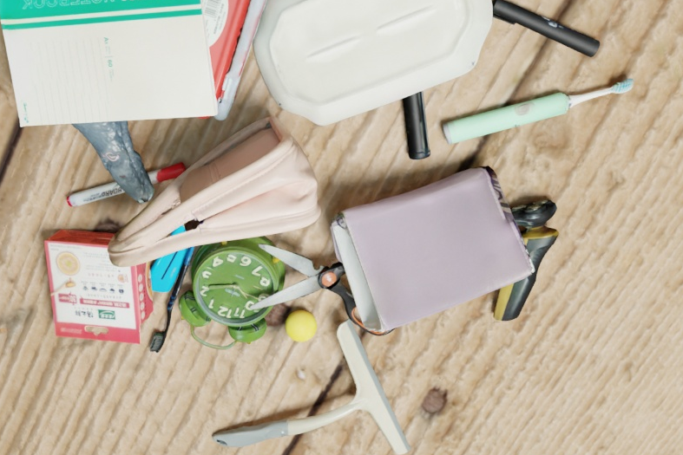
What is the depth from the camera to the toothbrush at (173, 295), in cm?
98.6
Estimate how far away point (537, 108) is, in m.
0.911
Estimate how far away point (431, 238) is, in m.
0.873
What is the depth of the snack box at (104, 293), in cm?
96.4
